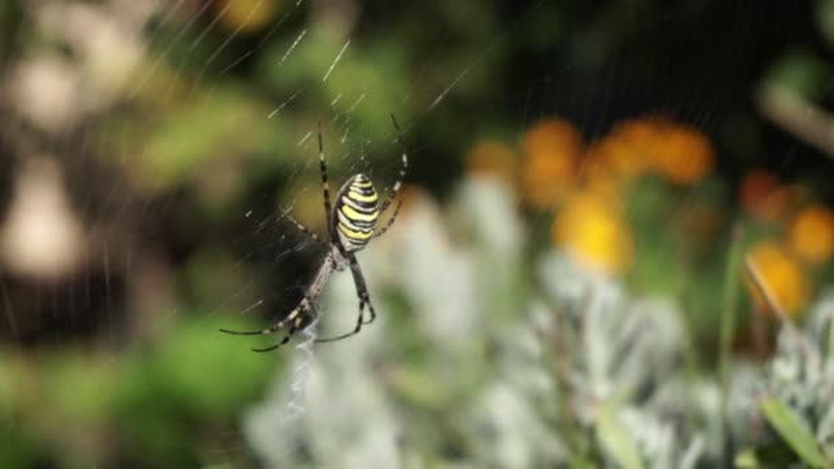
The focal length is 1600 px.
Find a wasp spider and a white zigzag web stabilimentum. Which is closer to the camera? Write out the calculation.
Wasp spider: pixel (342, 244), depth: about 25.2 cm
White zigzag web stabilimentum: pixel (301, 373), depth: about 22.0 cm
Depths: 22.0 < 25.2
Answer: white zigzag web stabilimentum
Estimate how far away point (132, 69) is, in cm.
37.3
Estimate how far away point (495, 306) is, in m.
0.240
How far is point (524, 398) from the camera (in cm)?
19.3
